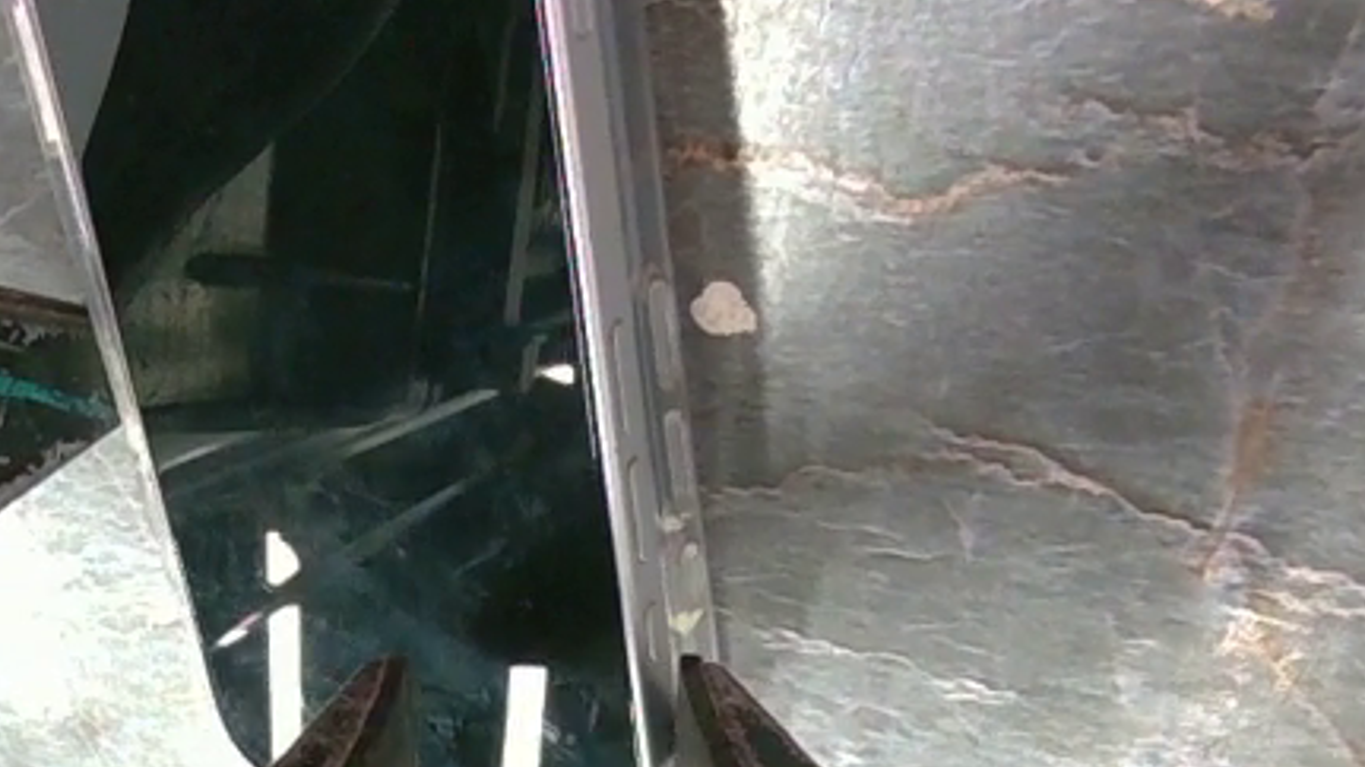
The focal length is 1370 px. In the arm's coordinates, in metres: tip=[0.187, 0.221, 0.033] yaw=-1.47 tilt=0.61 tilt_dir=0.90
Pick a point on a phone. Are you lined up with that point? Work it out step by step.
Phone: pixel (327, 30)
Going straight down, the gripper lands at: (570, 662)
Offset right in the image ≈ -0.026 m
Offset up in the image ≈ 0.067 m
Image right, in the arm's axes = (cos(yaw), sin(yaw)) = (cos(-1.47), sin(-1.47)) = (0.101, -0.995)
Image up, in the arm's axes = (-sin(yaw), cos(yaw)) = (0.995, 0.101)
Move = offset right × image right + offset up × image up = -0.026 × (0.101, -0.995) + 0.067 × (0.995, 0.101) = (0.064, 0.033) m
New position = tip + move = (0.187, 0.221) + (0.064, 0.033) = (0.251, 0.254) m
Length of the move = √(0.064² + 0.033²) = 0.072 m
Lined up (within 0.02 m)? 0.072 ≥ 0.02, so no
